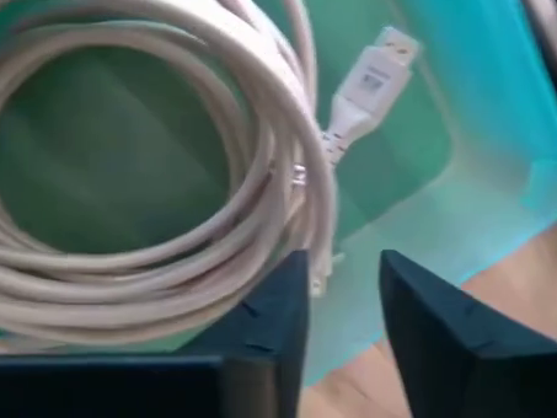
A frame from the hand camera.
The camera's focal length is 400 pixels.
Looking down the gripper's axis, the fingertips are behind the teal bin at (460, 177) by 9.4 cm.
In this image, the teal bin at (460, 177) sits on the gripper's right.
